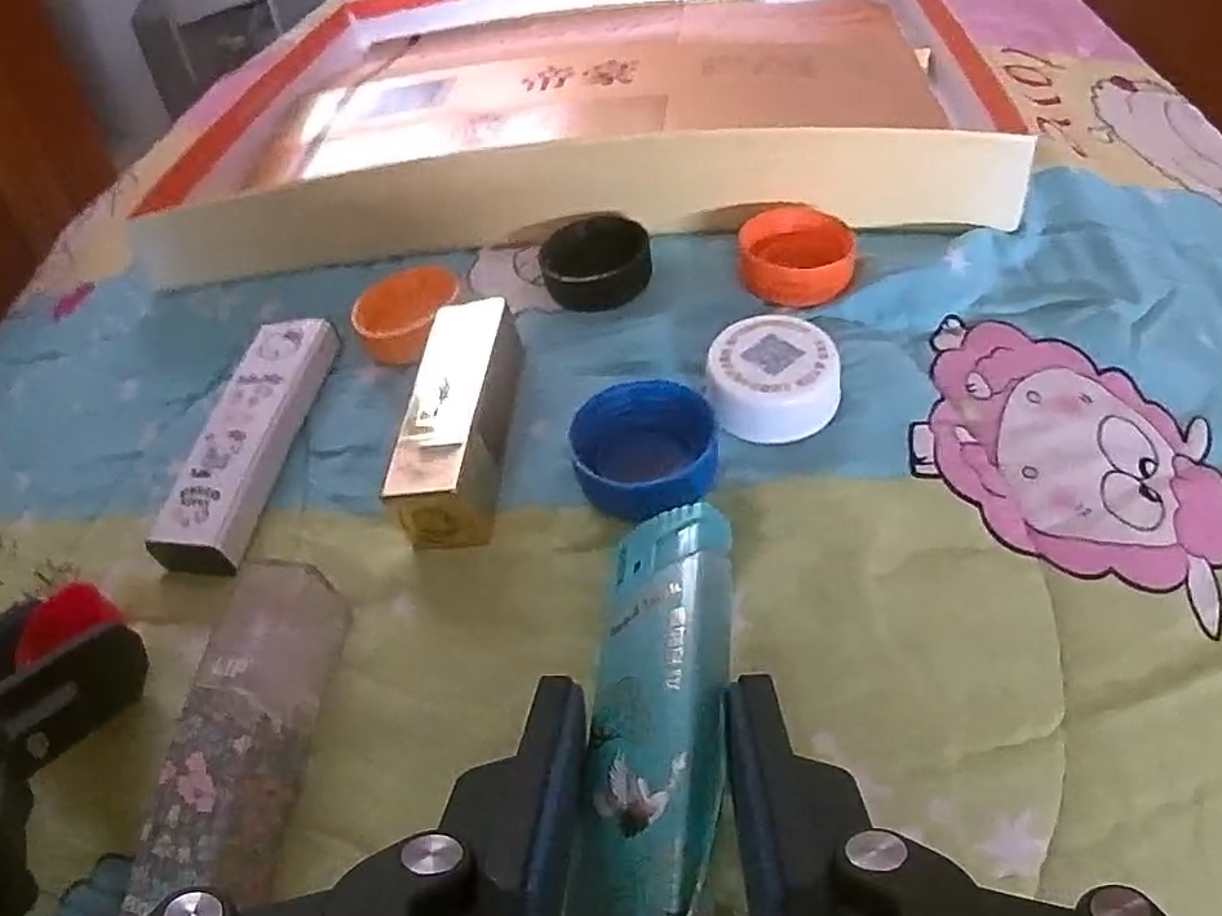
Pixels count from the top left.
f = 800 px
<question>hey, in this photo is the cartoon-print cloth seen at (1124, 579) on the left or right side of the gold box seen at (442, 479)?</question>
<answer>right</answer>
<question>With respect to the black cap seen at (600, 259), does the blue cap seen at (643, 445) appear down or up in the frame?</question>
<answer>down</answer>
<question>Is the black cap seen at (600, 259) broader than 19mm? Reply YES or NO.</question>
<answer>YES.</answer>
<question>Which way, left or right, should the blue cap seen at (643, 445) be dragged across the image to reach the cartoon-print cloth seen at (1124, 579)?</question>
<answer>right</answer>
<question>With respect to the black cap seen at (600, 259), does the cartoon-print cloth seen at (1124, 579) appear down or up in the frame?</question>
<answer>down</answer>
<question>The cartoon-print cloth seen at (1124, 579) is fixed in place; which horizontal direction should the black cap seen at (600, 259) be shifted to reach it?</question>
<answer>right</answer>
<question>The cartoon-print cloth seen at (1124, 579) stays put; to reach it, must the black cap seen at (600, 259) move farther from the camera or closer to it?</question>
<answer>closer</answer>
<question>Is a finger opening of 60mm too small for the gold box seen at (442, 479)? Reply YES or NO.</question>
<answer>NO.</answer>
